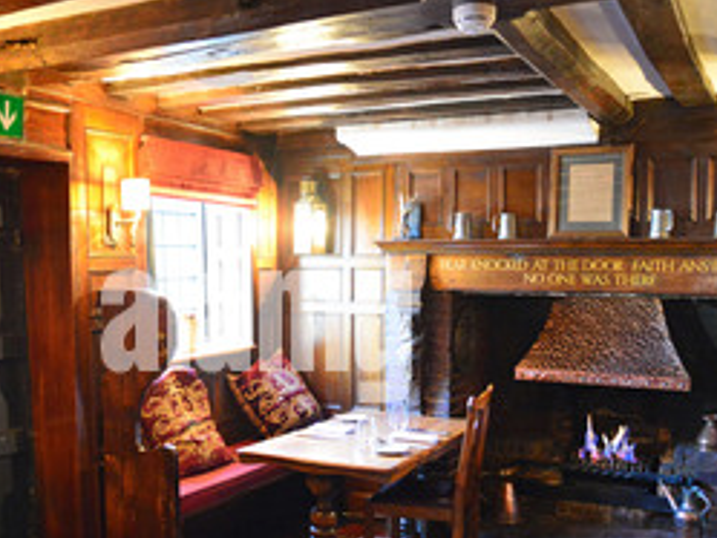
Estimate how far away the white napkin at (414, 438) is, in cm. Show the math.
Edges: (389, 436), (439, 437)
Real size ~ 26.1 cm
Apparent size = sqrt((439 - 389)**2 + (437 - 436)**2) = 50 px
Focal length ~ 860 px
Depth = focal length * real size / apparent size = 860 * 26.1 / 50 = 448.9 cm
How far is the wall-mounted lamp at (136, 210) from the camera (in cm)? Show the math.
Edges: (137, 176), (132, 242)
Real size ~ 36.4 cm
Apparent size = sqrt((137 - 132)**2 + (242 - 176)**2) = 66 px
Depth = focal length * real size / apparent size = 860 * 36.4 / 66 = 474.3 cm
